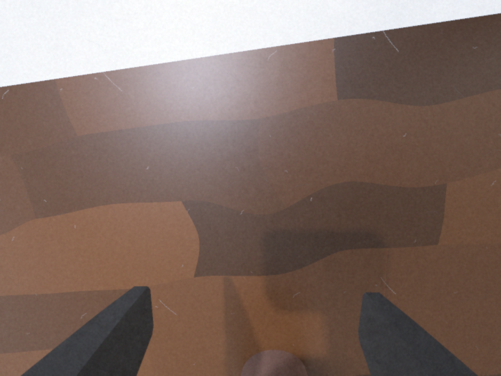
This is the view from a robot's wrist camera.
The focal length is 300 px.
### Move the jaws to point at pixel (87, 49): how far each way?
Left: 9.6 centimetres, up: 9.8 centimetres.

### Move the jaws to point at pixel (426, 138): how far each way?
Right: 10.1 centimetres, up: 4.8 centimetres.

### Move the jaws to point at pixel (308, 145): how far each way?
Right: 3.1 centimetres, up: 4.4 centimetres.

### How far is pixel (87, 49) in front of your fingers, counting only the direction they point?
9.3 centimetres.

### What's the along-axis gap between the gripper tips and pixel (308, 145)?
9.5 centimetres.

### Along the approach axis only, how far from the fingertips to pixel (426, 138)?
9.5 centimetres.

